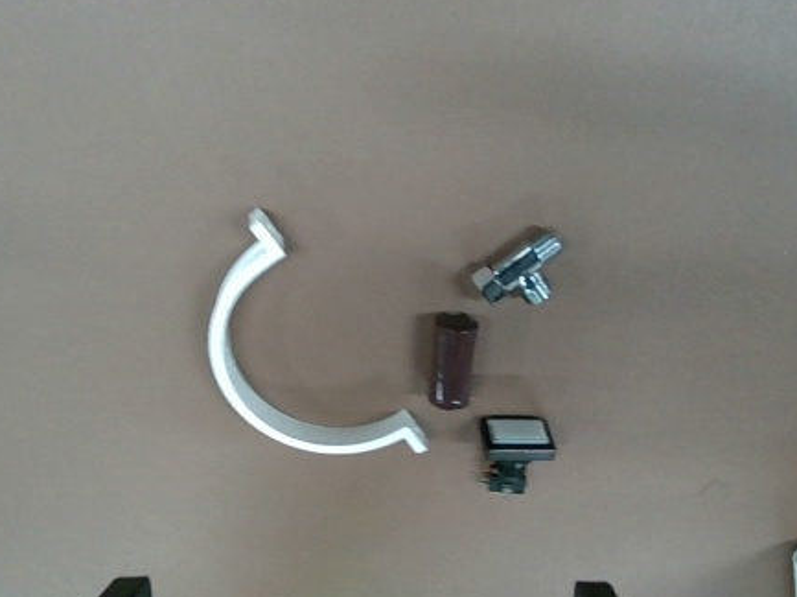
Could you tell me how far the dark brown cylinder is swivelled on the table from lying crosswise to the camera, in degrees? 86
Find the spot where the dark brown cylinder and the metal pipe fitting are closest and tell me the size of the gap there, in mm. 17
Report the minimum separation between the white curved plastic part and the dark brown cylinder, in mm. 19
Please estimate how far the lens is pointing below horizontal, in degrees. 66
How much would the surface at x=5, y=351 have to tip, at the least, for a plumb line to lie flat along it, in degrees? 90
